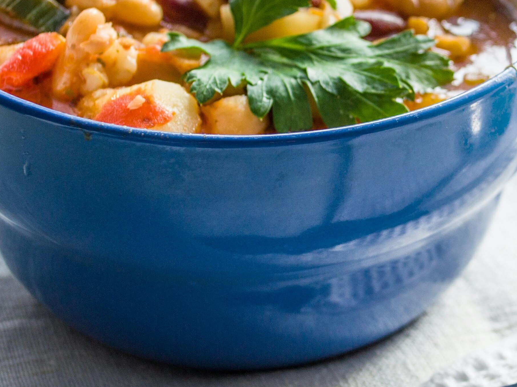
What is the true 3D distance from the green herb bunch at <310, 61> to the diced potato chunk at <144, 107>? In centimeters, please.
Around 3.2 cm

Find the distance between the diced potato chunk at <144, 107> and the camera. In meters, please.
Around 0.255 m

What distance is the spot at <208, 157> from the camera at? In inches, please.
Around 9.3 in

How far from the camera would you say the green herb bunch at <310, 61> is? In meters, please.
Around 0.270 m

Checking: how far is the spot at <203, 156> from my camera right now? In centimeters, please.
Around 23.7 cm

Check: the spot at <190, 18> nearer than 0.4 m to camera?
Yep

